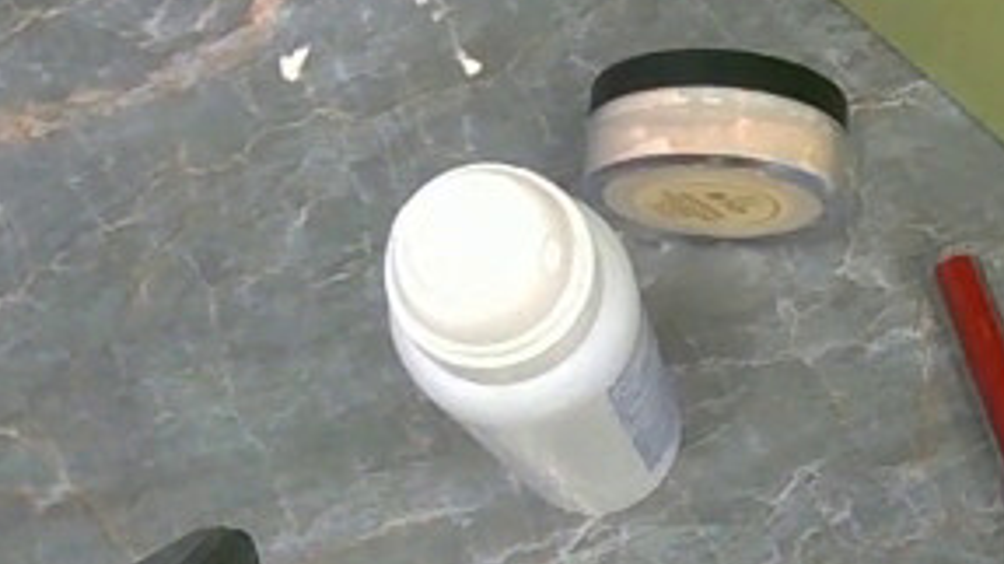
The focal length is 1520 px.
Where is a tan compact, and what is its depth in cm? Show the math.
Pixel: (722, 124)
Endpoints: (589, 145), (848, 145)
Span in the image = 848 − 589 = 259 px
True span ≈ 5.9 cm
Depth = focal length × true span ÷ span in the image = 1520 × 5.9 ÷ 259 = 34.6 cm
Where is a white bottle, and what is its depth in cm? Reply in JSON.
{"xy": [515, 306], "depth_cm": 23.4}
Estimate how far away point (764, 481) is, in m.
0.375
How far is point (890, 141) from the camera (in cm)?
39.3
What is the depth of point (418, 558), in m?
0.374
